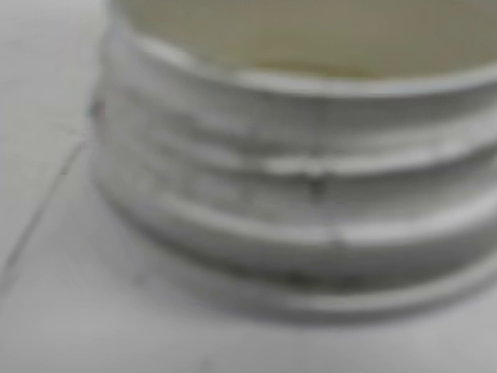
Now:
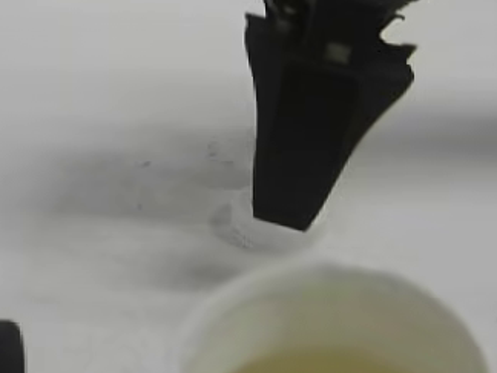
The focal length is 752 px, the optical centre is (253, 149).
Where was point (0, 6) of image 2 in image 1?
out of view
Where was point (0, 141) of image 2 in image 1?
out of view
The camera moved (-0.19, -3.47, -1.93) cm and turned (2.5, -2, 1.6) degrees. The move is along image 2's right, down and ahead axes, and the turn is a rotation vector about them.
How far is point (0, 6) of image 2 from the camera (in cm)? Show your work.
In image 1: out of view, so can't triangulate
Estimated depth ~ 56.1 cm
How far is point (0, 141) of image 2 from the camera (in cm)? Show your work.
In image 1: out of view, so can't triangulate
Estimated depth ~ 38.0 cm
